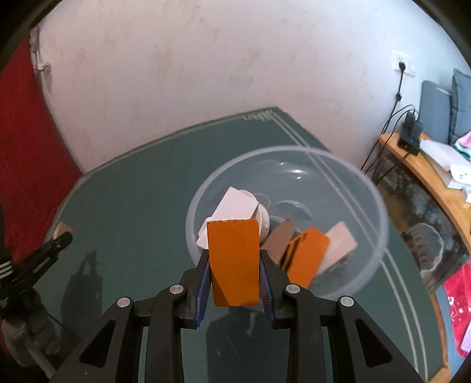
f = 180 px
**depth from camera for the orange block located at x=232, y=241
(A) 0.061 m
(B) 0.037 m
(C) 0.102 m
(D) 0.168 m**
C

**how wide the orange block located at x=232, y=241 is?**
0.029 m

